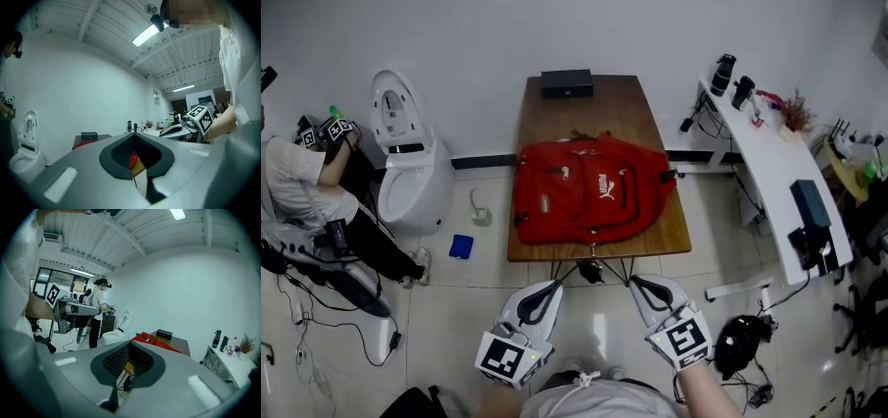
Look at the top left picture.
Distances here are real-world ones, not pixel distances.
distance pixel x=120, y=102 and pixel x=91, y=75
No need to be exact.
3 ft

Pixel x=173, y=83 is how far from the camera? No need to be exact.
10 ft

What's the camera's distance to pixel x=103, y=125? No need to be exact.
3 ft

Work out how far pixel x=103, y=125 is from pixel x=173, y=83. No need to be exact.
13 ft

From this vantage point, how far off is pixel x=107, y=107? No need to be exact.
4 ft

